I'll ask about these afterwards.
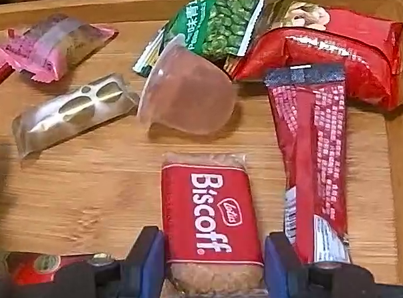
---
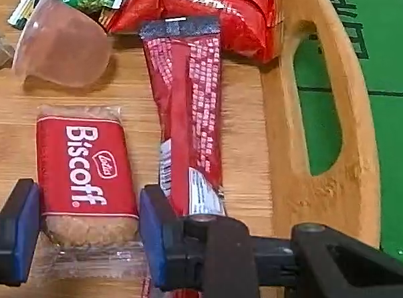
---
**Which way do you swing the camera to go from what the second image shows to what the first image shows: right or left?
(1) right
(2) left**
2

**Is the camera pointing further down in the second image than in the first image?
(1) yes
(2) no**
1

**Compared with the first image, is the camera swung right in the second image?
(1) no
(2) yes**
2

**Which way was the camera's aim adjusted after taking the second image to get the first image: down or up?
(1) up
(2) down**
1

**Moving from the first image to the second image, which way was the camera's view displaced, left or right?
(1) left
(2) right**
2

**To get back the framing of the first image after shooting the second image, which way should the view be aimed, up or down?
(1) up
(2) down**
1

